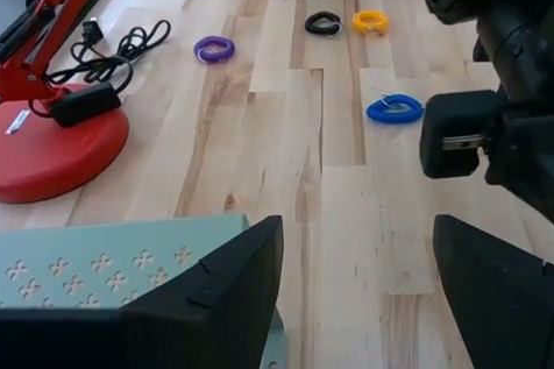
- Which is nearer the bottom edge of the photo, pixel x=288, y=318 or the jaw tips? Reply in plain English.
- Pixel x=288, y=318 is nearer the bottom of the photo than the jaw tips.
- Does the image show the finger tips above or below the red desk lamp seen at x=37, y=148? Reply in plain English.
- In the image, the finger tips are below the red desk lamp seen at x=37, y=148.
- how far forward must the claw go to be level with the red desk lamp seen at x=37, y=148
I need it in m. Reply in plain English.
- Depth-wise, along the approach, the red desk lamp seen at x=37, y=148 lies in front of the fingers by 0.241 m.
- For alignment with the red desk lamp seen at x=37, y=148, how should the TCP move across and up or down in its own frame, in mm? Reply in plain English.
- In the end effector's frame, pointing the fingers straight at the red desk lamp seen at x=37, y=148 calls for a shift of 286 mm left and 53 mm down.
